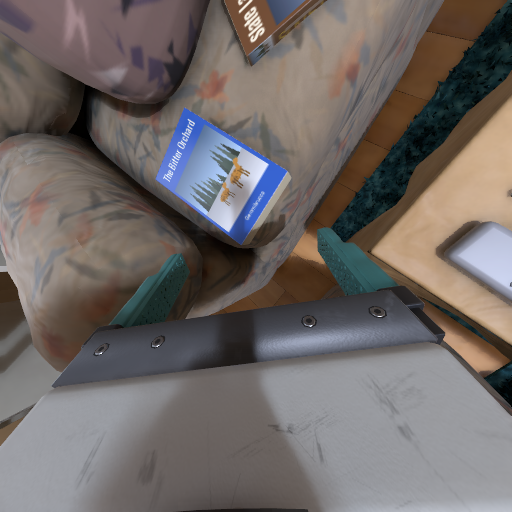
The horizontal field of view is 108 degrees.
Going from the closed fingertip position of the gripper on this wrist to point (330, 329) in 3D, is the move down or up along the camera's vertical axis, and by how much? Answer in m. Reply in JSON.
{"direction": "down", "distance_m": 0.025}

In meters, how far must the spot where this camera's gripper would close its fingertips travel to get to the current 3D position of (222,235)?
0.167

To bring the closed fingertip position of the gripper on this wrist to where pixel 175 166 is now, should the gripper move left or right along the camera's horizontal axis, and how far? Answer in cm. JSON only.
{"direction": "left", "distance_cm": 11.4}

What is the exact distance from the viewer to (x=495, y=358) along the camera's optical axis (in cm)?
47.9

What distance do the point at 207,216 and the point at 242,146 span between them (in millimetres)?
102

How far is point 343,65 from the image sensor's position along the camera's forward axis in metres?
0.216

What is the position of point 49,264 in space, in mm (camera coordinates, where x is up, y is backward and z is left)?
(-9, -184, 208)

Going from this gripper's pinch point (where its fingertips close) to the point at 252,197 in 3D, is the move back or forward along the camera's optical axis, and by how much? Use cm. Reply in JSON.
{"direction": "forward", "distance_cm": 8.4}

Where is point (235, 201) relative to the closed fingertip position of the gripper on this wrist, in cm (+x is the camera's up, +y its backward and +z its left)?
(6.9, -9.3, 2.2)

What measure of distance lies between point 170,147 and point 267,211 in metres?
0.174

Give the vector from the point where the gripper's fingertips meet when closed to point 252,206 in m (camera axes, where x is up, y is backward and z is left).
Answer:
(0.061, -0.086, -0.001)

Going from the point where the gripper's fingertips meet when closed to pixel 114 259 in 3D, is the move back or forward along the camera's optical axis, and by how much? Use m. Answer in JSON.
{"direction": "forward", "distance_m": 0.032}

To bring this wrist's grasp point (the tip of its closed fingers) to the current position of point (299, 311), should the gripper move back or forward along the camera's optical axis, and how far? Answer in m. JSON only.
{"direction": "back", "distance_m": 0.091}

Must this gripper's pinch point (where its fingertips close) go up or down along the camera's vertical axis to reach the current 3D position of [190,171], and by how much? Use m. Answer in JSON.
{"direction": "up", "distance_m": 0.118}

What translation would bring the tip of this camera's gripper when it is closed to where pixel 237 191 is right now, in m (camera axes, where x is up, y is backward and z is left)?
(0.082, -0.090, 0.019)

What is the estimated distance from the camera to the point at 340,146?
1.293 ft

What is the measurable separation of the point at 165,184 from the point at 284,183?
0.182m

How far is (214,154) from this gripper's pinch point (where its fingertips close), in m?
0.172

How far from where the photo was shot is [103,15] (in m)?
0.183

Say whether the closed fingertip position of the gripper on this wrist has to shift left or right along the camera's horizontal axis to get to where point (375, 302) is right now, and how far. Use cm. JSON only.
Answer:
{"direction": "right", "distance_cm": 4.4}
